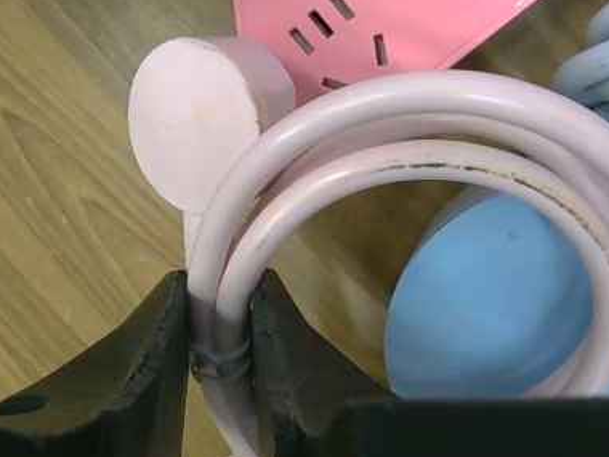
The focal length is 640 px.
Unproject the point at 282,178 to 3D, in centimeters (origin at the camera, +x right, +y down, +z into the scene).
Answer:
(-0.4, -1.0, 12.5)

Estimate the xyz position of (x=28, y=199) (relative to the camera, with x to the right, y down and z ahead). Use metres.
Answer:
(-0.103, -0.011, 0.228)

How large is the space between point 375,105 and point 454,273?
2.11 inches

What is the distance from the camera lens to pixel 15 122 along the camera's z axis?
221 mm

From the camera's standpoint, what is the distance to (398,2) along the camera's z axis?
0.484ft

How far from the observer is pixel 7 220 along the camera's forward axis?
0.233 metres

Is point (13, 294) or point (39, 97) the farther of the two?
point (13, 294)

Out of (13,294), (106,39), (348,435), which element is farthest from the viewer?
(13,294)

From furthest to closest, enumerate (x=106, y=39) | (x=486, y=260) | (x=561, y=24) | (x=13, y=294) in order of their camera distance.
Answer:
(x=13, y=294) → (x=106, y=39) → (x=561, y=24) → (x=486, y=260)

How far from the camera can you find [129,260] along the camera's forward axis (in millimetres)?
223

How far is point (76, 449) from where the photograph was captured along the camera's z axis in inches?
1.70

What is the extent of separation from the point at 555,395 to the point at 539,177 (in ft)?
0.177

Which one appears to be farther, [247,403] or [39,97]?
[39,97]

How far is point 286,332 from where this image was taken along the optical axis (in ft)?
0.339

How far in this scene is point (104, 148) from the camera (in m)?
0.214

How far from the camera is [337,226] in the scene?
20.1 centimetres

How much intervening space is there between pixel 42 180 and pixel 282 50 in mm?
117

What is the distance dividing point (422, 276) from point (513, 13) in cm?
6.3

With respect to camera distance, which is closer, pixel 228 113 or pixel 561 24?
pixel 228 113

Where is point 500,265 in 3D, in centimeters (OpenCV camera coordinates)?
(4.3, 0.8, 14.3)

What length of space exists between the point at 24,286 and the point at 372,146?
0.563 feet

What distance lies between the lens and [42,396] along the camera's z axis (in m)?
0.076

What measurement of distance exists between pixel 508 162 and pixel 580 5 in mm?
82
